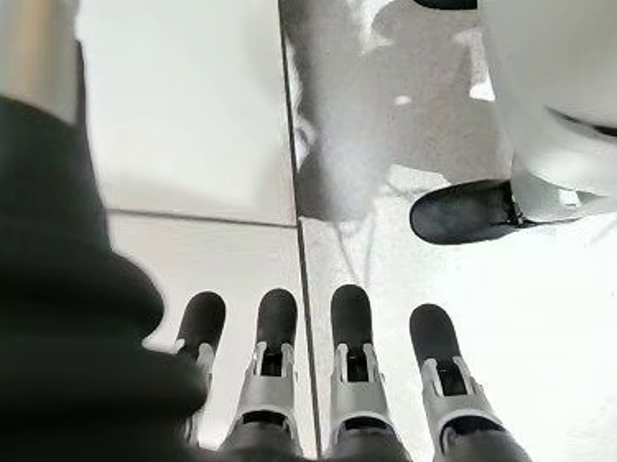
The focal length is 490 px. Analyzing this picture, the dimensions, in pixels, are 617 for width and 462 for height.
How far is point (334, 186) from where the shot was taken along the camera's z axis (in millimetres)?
622

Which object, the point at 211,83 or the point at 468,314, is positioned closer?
the point at 211,83

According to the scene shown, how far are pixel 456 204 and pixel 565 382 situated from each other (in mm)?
234

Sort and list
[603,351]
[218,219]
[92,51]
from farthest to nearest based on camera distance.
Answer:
[603,351], [218,219], [92,51]

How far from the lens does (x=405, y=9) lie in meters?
0.614

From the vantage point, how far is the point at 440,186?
0.594m

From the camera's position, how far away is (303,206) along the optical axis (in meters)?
0.625

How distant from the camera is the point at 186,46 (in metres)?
0.345

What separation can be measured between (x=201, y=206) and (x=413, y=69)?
1.247 ft

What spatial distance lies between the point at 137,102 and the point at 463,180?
417 mm

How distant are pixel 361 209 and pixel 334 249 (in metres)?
0.060

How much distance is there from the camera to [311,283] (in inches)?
24.17

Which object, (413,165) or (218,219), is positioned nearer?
(218,219)

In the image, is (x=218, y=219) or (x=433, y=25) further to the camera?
(x=433, y=25)

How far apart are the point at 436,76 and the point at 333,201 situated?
19.6 cm

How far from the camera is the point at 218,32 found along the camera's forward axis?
39.8 cm

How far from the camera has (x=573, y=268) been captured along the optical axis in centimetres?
56.1

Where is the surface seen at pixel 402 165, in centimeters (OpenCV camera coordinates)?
(11.4, -8.1, 60.6)

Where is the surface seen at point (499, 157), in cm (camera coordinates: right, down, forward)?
(22.1, -8.6, 57.9)

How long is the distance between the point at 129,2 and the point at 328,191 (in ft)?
1.216

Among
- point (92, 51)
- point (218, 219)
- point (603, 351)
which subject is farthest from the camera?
point (603, 351)

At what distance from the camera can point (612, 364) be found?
54.6 cm

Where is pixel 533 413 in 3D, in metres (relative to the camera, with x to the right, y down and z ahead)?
(0.256, 0.209, 0.561)
